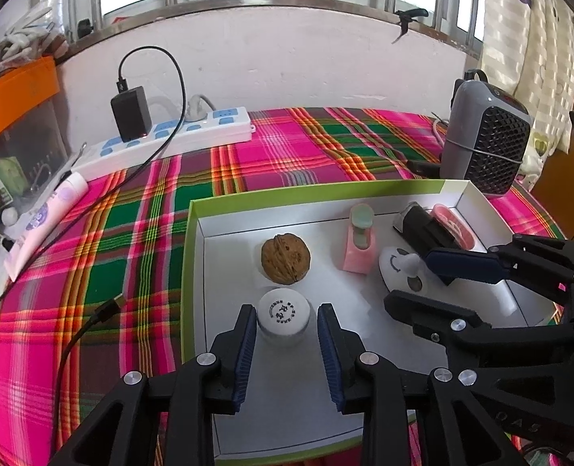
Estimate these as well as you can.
Input: What's the camera's distance to the pink clip at (360, 241)? [cm] Return JSON.
Output: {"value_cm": 14.8}
Input: From where this photo was taken, how far away is the small white jar at (283, 312)? [cm] Return JSON.
Output: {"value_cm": 11.7}
Input: I'd like to know which is nearer the camera: the grey heater at (488, 144) or the plaid pink-and-green tablecloth at (286, 156). Return JSON.
Output: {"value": "grey heater"}
Input: Please report the distance between the lens and the green-rimmed white tray at (194, 257). [cm] Return JSON.
Output: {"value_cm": 13.6}
Input: Guess how far the point at (472, 156) is from the lens. [cm] Return JSON.
Output: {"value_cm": 18.4}
